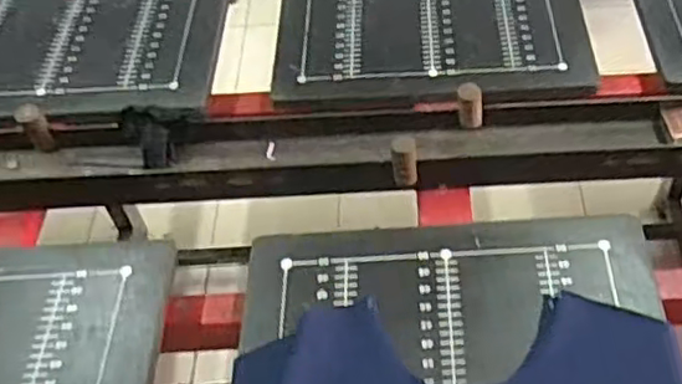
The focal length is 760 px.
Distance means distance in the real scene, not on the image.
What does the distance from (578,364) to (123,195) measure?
511mm

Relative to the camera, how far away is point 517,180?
0.845 metres

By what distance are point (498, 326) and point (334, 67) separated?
428 mm

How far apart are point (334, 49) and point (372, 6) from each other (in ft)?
0.335

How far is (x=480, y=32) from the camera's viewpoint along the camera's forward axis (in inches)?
39.72

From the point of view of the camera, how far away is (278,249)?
0.804 metres

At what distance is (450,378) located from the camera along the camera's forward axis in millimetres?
678

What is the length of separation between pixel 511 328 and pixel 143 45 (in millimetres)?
638

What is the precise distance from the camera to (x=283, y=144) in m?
0.921

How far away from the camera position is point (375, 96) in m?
0.950

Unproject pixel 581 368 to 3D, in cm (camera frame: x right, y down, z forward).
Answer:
(21.8, 15.8, 65.6)

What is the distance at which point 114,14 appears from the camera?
1.122 meters

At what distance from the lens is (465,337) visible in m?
0.704

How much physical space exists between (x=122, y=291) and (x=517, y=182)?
1.413 feet

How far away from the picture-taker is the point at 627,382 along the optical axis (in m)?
0.631

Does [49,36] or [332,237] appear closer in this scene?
[332,237]

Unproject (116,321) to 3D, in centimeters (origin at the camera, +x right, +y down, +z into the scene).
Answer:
(-21.2, 12.7, 77.4)

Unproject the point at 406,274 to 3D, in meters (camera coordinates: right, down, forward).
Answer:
(0.069, 0.082, 0.757)

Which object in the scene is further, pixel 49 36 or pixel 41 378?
pixel 49 36

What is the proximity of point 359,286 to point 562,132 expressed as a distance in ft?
1.030
